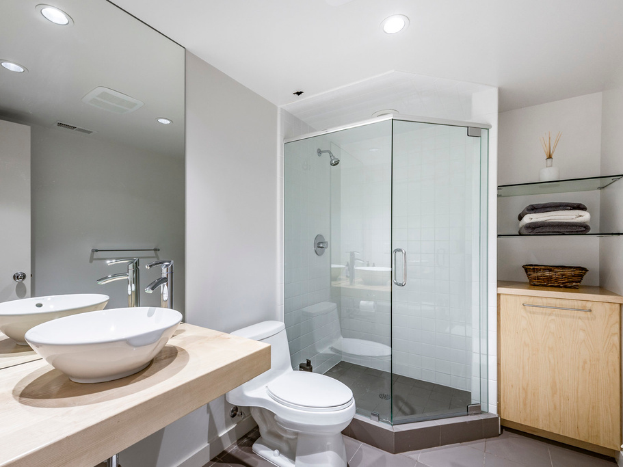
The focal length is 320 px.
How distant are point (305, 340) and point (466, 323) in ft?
3.67

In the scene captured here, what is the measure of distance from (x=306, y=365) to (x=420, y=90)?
2.08 metres

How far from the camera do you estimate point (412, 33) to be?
158 centimetres

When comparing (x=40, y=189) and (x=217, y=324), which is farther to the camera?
(x=217, y=324)

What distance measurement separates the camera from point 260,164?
220 cm

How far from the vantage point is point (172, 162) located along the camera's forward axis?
163 centimetres

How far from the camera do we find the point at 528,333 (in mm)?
1988

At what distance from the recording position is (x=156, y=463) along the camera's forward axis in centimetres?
149

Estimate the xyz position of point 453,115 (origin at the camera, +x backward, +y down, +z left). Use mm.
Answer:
(-2494, -911, -1091)

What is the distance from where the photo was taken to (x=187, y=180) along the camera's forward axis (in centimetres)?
168

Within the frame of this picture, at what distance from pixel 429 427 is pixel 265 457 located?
38.2 inches

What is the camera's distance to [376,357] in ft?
6.77

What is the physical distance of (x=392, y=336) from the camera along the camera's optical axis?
203 centimetres

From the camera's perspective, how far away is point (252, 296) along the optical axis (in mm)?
2117

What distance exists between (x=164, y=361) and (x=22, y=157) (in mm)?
905

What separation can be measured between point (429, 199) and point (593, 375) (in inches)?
52.1

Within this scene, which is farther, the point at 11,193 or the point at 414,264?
the point at 414,264

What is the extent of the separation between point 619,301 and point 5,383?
2704mm

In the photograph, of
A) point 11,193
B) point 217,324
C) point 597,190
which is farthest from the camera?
point 597,190

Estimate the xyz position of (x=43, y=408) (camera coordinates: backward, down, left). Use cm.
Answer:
(-77, 44, 67)

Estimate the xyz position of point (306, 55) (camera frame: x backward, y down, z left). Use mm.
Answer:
(-1750, -976, 28)

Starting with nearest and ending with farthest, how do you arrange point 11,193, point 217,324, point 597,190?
point 11,193, point 217,324, point 597,190

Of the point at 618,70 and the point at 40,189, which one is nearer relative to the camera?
the point at 40,189
